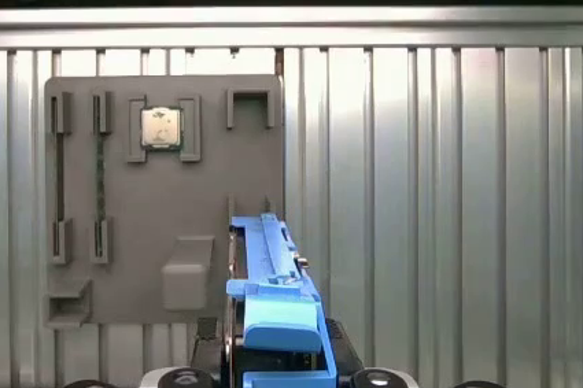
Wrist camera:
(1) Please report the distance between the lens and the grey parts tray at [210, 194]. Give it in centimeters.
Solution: 47.2 cm
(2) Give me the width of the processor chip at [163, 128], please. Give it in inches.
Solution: 1.3 in
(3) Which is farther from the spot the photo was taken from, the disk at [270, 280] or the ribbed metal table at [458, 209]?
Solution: the ribbed metal table
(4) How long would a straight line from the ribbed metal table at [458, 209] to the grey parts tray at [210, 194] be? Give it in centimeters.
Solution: 22.3 cm
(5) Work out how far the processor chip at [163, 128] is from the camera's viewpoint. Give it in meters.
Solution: 0.460 m
